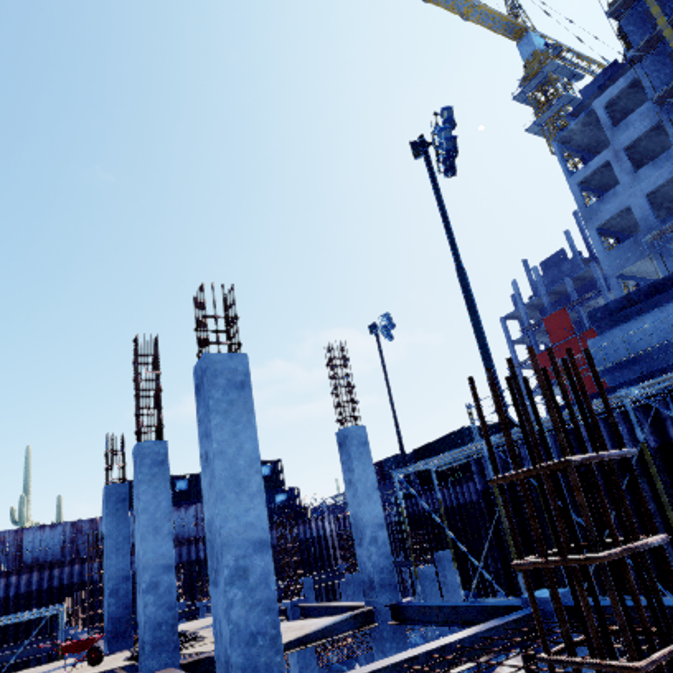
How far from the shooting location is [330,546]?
125 ft

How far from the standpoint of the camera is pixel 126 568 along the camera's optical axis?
14492 mm

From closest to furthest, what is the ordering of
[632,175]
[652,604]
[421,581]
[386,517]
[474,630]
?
1. [652,604]
2. [474,630]
3. [421,581]
4. [632,175]
5. [386,517]

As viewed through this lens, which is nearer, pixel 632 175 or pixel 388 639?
pixel 388 639

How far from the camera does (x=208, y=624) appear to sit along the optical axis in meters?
15.4

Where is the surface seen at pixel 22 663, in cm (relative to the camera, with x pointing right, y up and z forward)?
(-1604, -1675, 2805)

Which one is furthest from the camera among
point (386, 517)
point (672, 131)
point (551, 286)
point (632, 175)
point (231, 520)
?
point (551, 286)

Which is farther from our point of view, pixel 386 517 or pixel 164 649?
pixel 386 517

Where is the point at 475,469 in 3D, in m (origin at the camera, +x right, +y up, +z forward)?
(4.17, -3.93, 15.63)

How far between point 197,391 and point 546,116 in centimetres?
5785

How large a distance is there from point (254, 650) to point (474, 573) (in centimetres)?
2353

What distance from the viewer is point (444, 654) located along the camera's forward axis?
7.31 m

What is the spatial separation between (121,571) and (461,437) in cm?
1934

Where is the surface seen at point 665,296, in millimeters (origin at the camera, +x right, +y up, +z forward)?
(9397, 1158, 14701)

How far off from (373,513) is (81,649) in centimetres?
675

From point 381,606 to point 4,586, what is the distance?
26021 mm

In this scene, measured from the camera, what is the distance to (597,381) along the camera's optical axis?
2697mm

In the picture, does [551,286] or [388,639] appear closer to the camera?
[388,639]

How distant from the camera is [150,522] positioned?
34.8 ft

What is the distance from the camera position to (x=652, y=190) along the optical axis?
34598mm

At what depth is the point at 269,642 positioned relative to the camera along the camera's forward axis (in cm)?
609

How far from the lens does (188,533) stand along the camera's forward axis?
36.4 m

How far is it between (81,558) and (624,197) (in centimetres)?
4173
